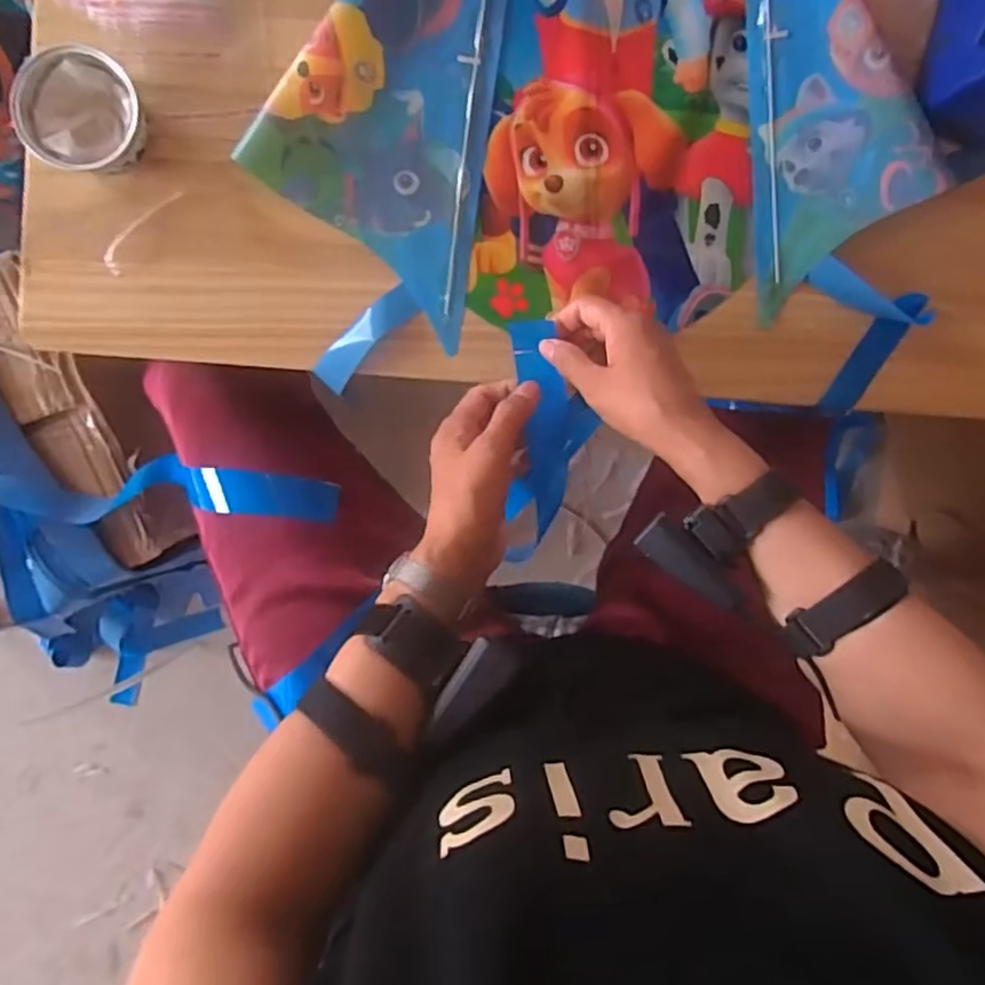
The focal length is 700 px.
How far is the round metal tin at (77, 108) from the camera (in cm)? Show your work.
Endpoints: (9, 108), (142, 108)
Real span ≈ 9.5 cm
Apparent span = 142 - 9 = 133 px
Distance from the camera = focal length * real span / apparent span = 700 * 9.5 / 133 = 50.0 cm
